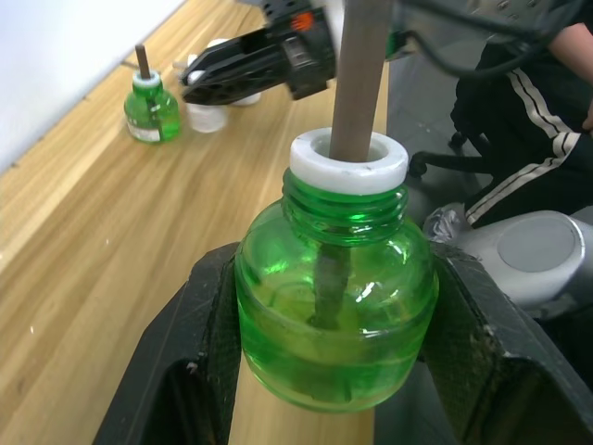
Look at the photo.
60 mm wide hole, the green liquid bottle located at column 151, row 107 pass or not
[1] No
[2] Yes
Answer: 2
Out of the white label located at column 149, row 134 and the small white cap located at column 380, row 175, which one is the farther away?
[1] the white label
[2] the small white cap
Answer: 1
